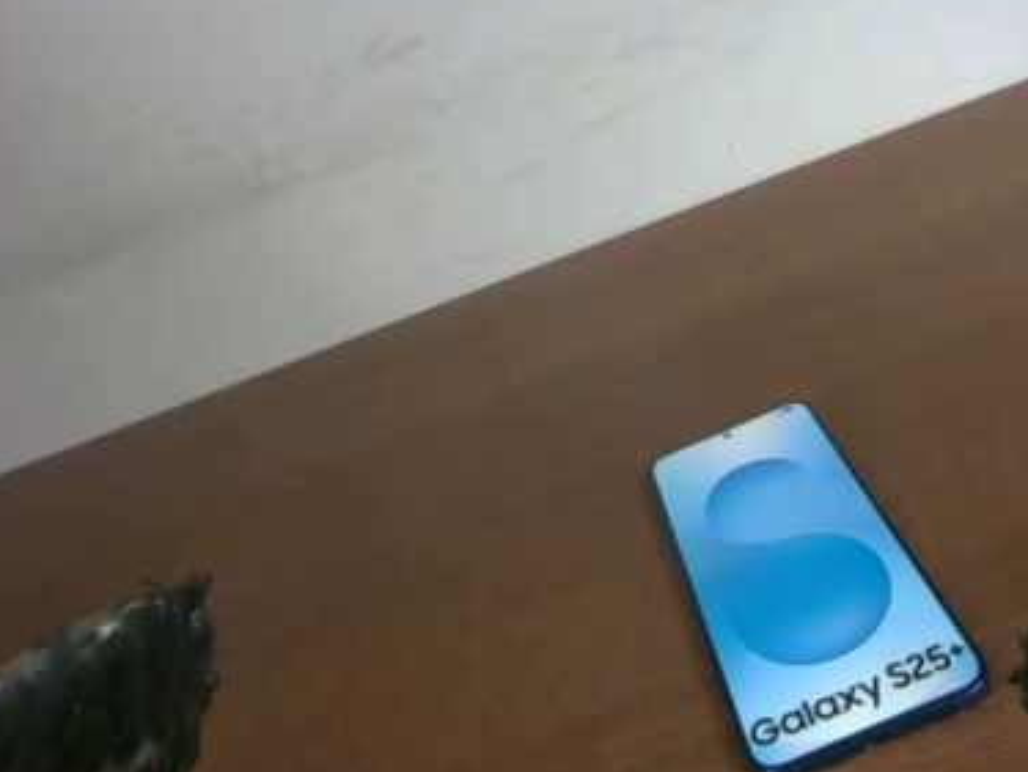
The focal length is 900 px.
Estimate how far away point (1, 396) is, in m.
0.619
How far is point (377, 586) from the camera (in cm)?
39.4
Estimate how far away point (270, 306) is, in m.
0.618
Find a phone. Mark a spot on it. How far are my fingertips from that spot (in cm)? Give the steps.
Where the fingertips would meet: pixel (627, 647), depth ≈ 9.5 cm
Phone: pixel (845, 655), depth ≈ 27.8 cm
Forward = object depth − fingertip depth = 27.8 − 9.5 = 18.3 cm
Right of the fingertips ≈ 6.6 cm
Down from the fingertips ≈ 6.7 cm
Straight-line distance = √(forward² + right² + down²) = √(18.3² + 6.6² + 6.7²) = 20.6 cm
